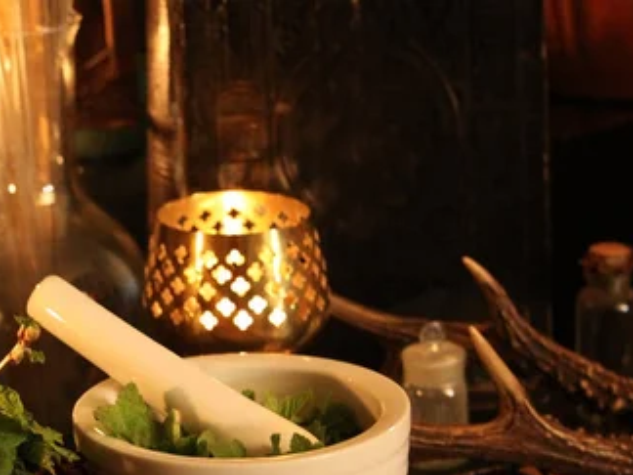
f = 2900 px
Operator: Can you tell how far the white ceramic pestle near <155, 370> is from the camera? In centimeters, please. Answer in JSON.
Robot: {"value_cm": 119.0}
